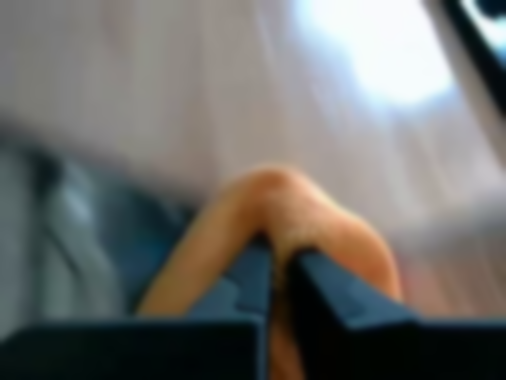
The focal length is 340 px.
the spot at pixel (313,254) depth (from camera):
88 mm
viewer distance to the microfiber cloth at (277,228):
102 mm
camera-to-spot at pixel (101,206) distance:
132 mm
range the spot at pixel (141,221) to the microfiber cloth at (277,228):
62 mm
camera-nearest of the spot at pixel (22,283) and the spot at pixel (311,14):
the spot at pixel (22,283)
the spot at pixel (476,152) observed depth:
296 mm
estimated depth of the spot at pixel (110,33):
184 mm
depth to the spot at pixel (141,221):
136 mm
